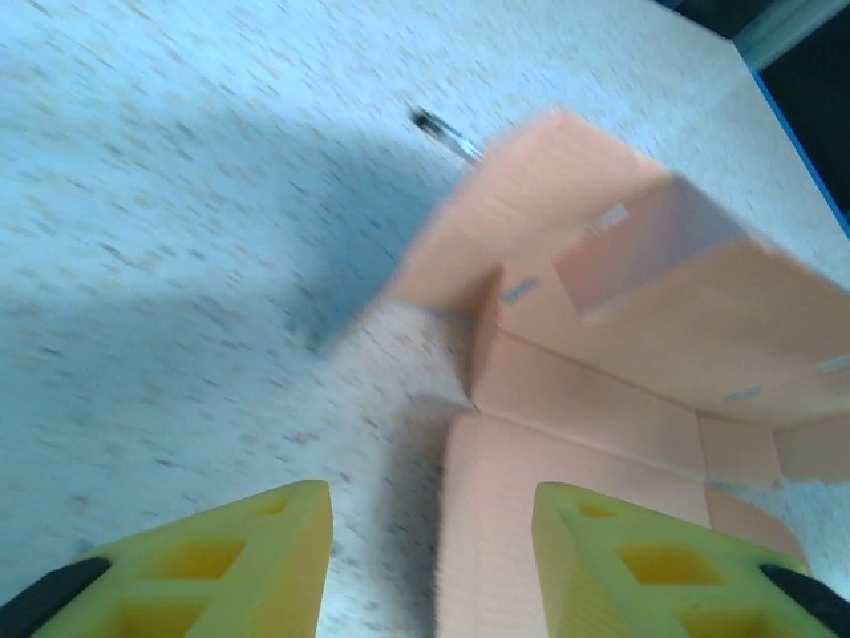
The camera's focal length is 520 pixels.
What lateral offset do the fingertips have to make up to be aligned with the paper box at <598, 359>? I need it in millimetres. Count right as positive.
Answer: +77
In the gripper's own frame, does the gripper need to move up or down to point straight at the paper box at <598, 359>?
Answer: down
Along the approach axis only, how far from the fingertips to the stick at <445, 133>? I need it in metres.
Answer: 0.21
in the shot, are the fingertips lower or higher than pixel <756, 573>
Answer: higher
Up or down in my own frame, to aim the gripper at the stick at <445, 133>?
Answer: up
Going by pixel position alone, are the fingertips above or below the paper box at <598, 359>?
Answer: below
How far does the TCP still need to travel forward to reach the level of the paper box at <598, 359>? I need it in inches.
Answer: 5
